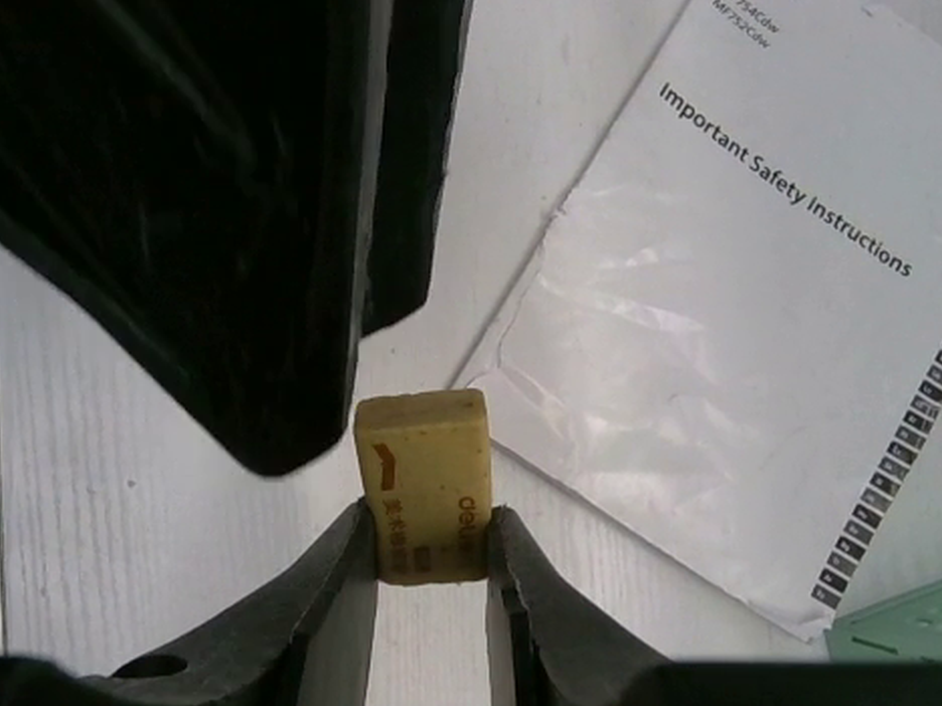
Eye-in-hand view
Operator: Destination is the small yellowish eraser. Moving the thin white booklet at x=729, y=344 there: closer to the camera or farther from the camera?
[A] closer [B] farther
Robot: A
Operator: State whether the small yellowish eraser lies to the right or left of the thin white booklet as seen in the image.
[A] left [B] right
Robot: A
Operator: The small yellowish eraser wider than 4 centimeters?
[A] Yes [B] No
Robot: B
